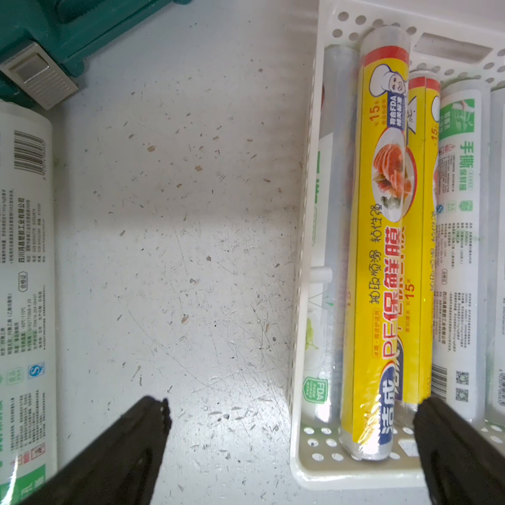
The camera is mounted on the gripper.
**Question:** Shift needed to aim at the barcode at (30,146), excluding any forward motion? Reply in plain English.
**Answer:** 19.5 cm to the left and 5.9 cm up in the gripper's frame.

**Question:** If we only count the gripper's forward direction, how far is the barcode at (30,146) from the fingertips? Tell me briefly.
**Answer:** 15.9 cm or so.

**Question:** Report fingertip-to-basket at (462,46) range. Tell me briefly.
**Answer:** Approximately 30.8 cm.

